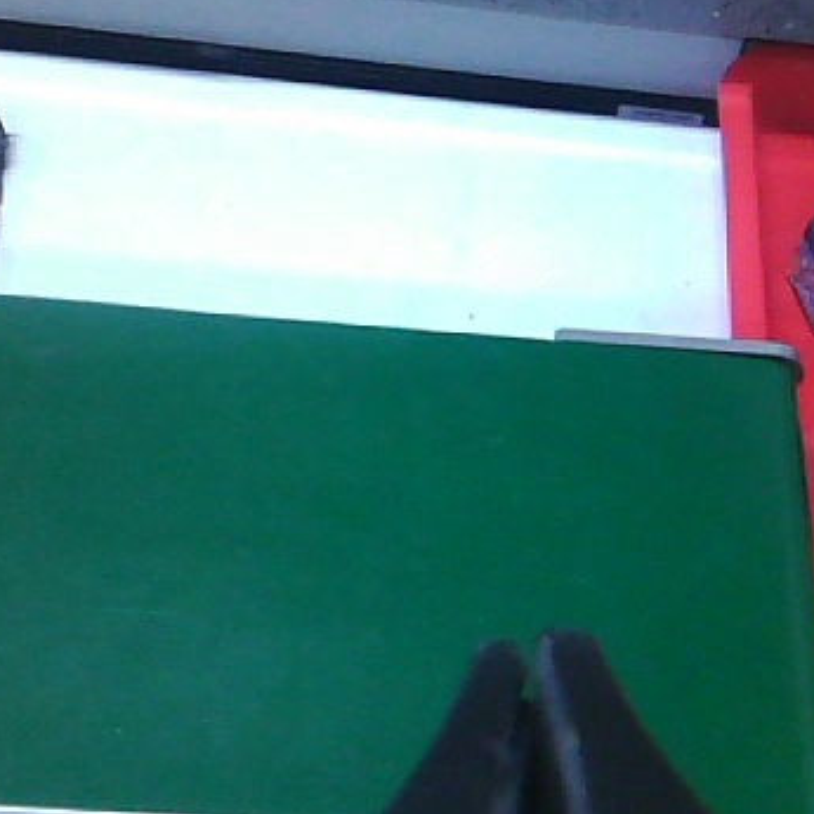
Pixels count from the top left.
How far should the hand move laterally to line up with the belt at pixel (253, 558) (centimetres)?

Left: 7.8 cm.

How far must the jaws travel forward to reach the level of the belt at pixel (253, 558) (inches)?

About 7.1 in.

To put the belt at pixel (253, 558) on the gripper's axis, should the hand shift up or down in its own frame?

Down.

